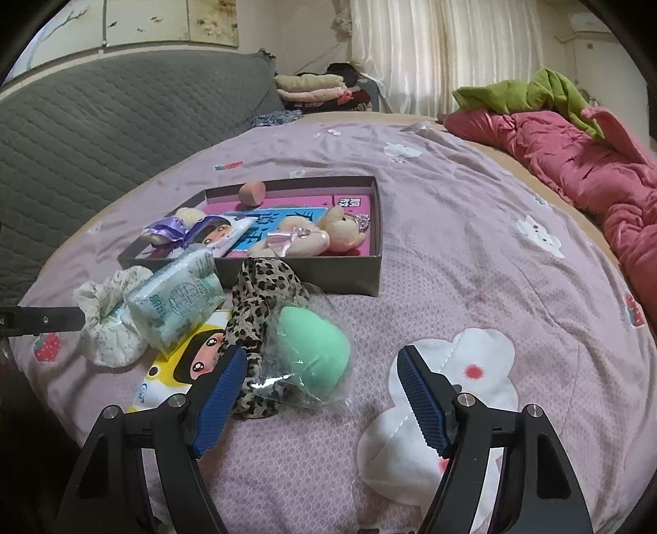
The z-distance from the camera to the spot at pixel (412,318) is 17.8 cm.
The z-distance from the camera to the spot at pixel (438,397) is 7.3 cm.
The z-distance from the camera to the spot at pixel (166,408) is 6.3 cm.
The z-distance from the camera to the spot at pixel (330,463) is 11.2 cm.
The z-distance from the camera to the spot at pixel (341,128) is 77.0 cm.
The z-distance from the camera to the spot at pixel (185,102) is 74.4 cm.
